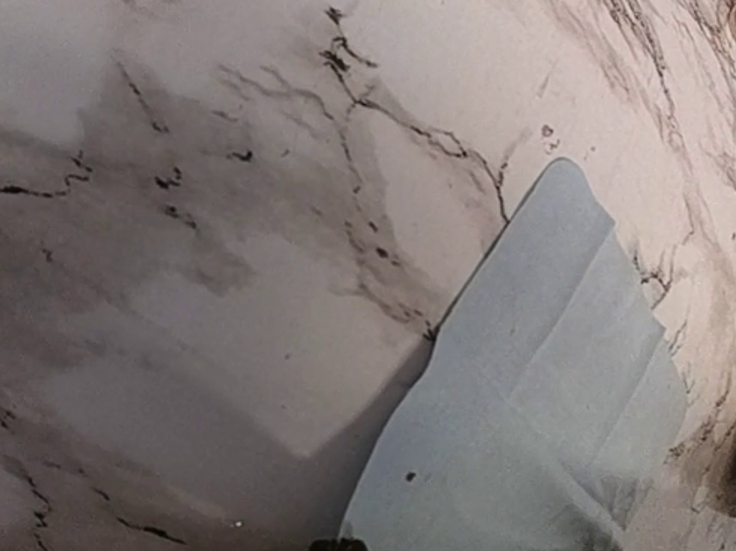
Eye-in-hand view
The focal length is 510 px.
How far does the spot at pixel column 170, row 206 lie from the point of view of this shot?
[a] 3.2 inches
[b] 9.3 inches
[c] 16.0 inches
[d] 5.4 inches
a
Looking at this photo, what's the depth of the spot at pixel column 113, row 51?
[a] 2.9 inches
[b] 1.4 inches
a
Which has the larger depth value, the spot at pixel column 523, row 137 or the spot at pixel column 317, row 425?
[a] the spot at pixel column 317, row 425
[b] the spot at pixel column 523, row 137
b
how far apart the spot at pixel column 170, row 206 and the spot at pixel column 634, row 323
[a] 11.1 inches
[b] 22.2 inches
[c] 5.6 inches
c
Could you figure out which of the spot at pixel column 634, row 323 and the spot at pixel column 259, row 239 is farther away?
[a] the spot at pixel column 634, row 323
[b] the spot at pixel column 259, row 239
a
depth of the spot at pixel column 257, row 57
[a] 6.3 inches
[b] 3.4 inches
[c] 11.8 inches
b
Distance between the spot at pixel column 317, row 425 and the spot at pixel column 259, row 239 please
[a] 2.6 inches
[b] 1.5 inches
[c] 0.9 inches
b
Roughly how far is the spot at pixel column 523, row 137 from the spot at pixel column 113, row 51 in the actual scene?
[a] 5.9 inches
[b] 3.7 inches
b
